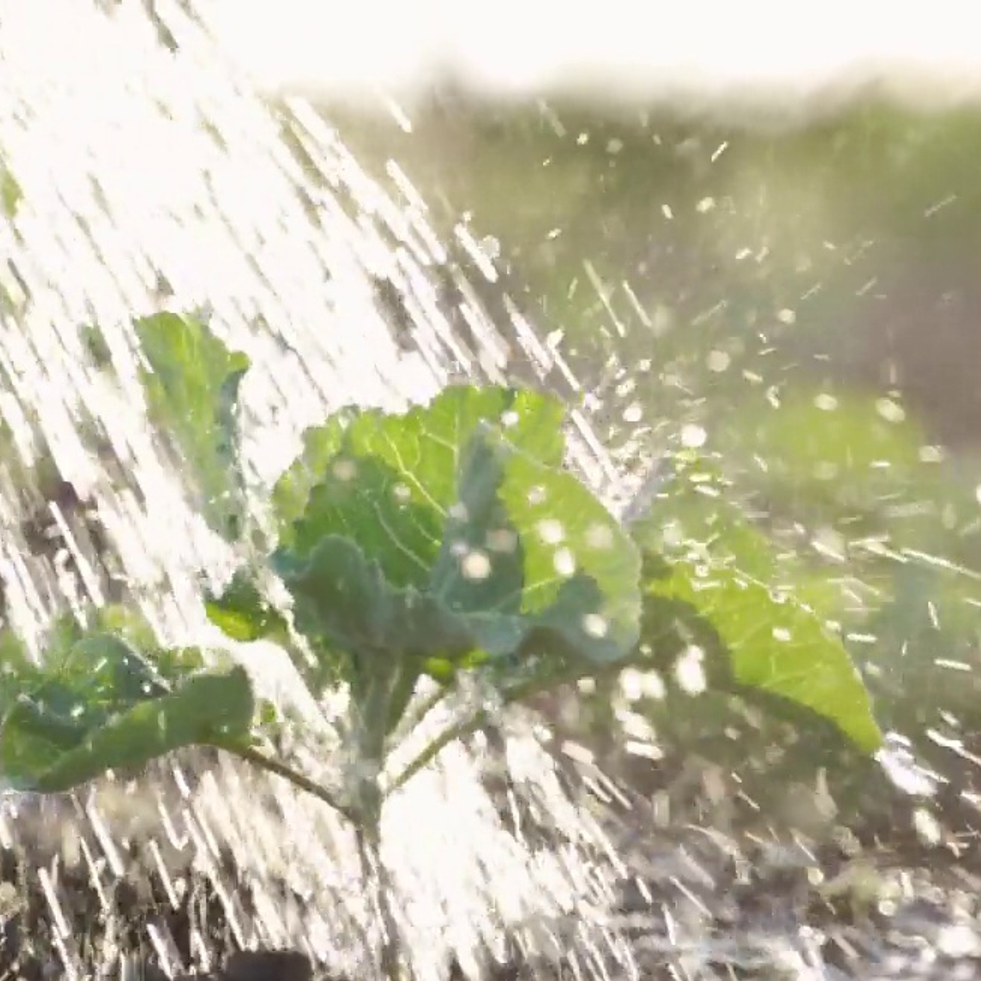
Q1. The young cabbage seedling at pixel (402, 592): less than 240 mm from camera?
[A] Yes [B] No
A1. B

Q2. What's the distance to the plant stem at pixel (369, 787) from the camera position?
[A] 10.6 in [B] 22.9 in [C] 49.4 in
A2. B

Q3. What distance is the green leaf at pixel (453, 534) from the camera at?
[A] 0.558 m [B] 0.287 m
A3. A

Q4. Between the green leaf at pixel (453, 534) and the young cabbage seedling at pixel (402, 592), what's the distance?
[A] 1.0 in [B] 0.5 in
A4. A

